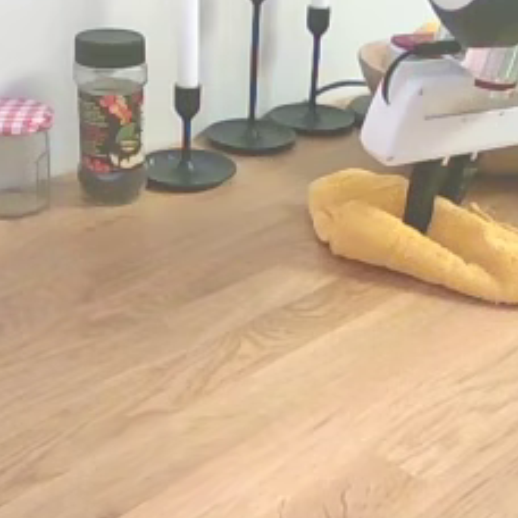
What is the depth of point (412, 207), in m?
0.777
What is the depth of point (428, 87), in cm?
66.1
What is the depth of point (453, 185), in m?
0.764
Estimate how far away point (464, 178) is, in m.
0.766
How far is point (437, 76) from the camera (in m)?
0.664
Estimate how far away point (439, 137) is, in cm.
70.3
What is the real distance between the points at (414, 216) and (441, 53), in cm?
16.4
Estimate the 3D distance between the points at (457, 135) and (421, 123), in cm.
5.0
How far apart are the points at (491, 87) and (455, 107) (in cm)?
3.1
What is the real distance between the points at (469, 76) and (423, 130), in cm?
5.4
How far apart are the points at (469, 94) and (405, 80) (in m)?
0.067
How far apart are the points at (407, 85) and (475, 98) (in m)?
0.081
